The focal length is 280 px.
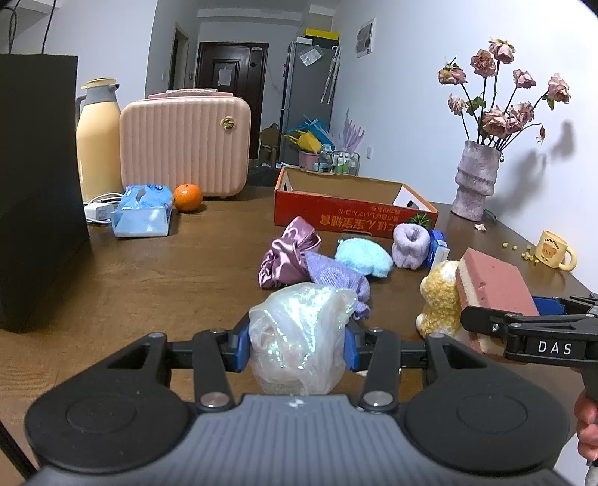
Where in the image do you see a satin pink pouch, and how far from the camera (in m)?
(284,254), 0.343 m

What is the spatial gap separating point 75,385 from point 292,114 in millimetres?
3229

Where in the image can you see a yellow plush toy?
(438,298)

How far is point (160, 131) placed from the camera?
0.511m

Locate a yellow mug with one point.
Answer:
[554,250]

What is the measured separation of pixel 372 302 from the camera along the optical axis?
35.2 centimetres

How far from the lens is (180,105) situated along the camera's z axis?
495 millimetres

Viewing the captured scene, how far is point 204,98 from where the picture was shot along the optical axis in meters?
0.505

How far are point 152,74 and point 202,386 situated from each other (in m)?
3.118

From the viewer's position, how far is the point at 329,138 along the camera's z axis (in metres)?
2.441

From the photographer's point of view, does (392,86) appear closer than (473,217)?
No

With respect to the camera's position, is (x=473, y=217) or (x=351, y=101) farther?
(x=351, y=101)

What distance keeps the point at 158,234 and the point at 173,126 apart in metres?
0.250

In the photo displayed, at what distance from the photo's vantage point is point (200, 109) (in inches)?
20.03

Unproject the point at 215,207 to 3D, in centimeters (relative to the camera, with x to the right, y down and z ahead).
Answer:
(-17.7, -9.0, 57.9)

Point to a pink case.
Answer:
[183, 146]

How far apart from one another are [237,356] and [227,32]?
511.8 centimetres

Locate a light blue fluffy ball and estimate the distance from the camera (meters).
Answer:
(362, 256), 0.387 meters

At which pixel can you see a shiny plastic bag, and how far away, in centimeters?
(299, 329), 11.3 centimeters

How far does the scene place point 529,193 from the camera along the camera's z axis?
0.676 metres

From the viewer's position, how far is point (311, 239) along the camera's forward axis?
0.416 meters

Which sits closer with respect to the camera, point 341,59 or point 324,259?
point 324,259

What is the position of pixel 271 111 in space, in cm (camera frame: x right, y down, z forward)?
(-45.4, -238.2, 439.9)
